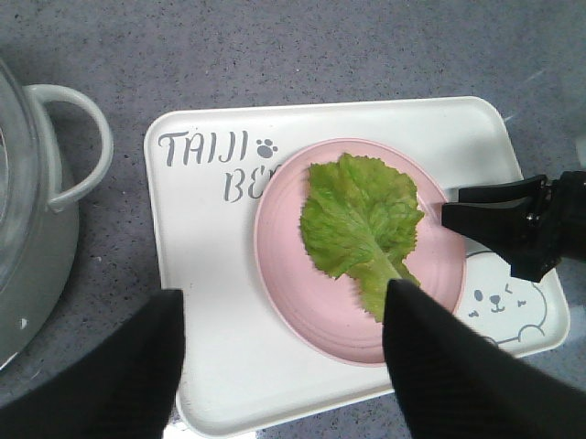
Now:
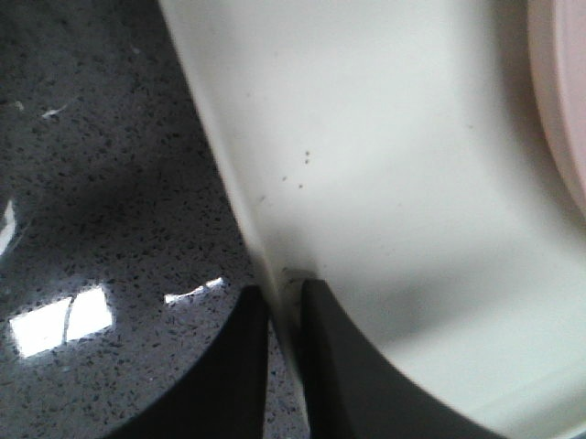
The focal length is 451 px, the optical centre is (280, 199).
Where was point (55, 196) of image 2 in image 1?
[105, 305]
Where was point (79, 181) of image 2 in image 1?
[119, 299]
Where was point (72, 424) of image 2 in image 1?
out of view
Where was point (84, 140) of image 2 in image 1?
[127, 277]
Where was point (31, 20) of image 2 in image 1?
[115, 219]
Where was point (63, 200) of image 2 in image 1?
[109, 308]
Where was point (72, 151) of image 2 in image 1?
[120, 283]
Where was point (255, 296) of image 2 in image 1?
on the gripper
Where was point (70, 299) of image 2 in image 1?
hidden
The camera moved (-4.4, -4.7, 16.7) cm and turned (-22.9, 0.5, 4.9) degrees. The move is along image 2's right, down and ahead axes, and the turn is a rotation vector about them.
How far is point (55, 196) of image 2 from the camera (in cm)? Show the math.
In image 1: (105, 305)
Lens distortion: small
Without the rotation = (105, 305) rotated by (22.9, -0.5, -4.9) degrees = (106, 137)
Parallax in y = 137 - 196 = -59 px
Pixels from centre = 137 - 199 = -62 px
Depth = (focal length * move down - pixels from centre * move ahead) / parallax = (451 * (-4.7) - (-62) * 16.7) / (-59) = (-2119.7 - (-1035.4)) / (-59) = -1084.3 / (-59) = 18.4 cm
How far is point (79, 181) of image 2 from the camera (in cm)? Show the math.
In image 1: (119, 299)
Lens distortion: small
Without the rotation = (119, 299) rotated by (22.9, -0.5, -4.9) degrees = (118, 130)
Parallax in y = 130 - 181 = -51 px
Pixels from centre = 130 - 199 = -69 px
Depth = (focal length * move down - pixels from centre * move ahead) / parallax = (451 * (-4.7) - (-69) * 16.7) / (-51) = (-2119.7 - (-1152.3)) / (-51) = -967.4 / (-51) = 19.0 cm
